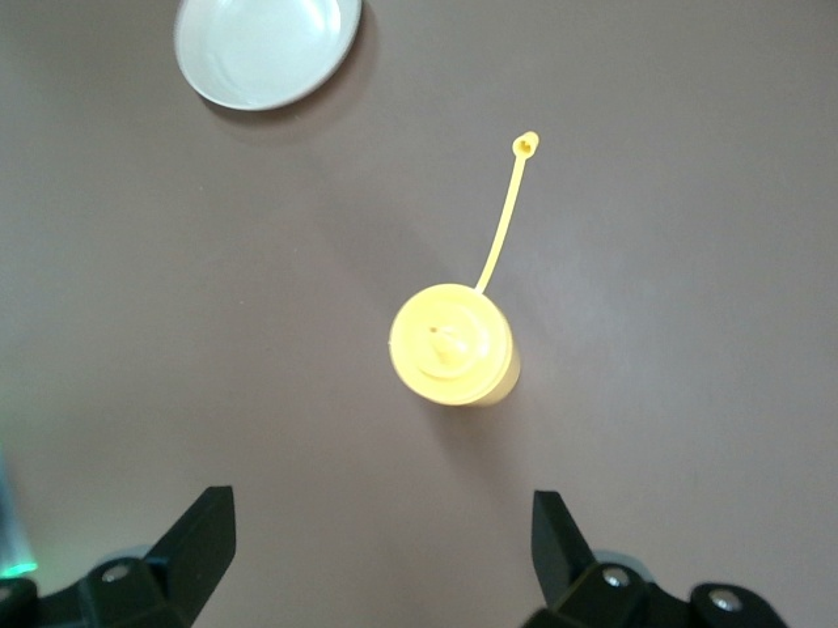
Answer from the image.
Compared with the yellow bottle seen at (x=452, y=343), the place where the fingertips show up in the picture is lower.
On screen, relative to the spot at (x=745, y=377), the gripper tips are lower.
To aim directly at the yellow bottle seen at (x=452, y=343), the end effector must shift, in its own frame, up.
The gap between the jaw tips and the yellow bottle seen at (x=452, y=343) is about 101 millimetres.
